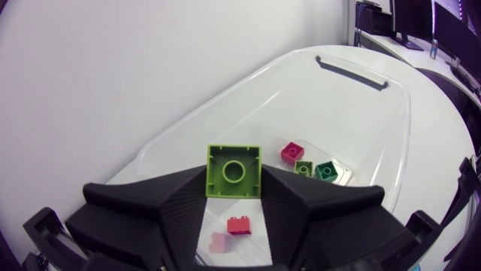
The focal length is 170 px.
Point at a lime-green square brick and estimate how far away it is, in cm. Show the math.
Position in the image: (234, 171)
Endpoints: (232, 198), (234, 145)
Apparent size = √((234 - 232)² + (198 - 145)²) = 53 px
Real size ≈ 3.0 cm
Depth = focal length × real size / apparent size = 170 × 3.0 / 53 = 9.6 cm
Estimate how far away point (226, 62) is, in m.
0.50
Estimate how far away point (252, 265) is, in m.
0.18
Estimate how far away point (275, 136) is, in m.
0.35
